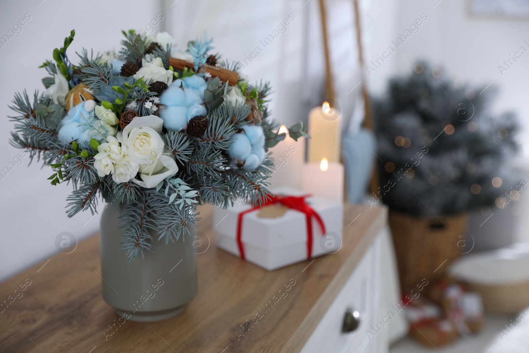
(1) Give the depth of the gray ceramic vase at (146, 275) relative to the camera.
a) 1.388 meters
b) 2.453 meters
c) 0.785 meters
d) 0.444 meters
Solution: c)
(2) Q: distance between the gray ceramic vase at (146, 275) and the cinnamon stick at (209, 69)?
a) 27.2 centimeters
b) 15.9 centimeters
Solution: a)
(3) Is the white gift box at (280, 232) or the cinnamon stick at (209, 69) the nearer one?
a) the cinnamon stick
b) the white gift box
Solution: a)
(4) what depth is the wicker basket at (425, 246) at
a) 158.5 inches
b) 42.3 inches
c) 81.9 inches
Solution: c)
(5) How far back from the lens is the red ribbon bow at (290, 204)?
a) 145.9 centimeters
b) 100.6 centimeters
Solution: b)
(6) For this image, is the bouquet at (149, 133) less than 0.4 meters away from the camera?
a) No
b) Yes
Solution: a)
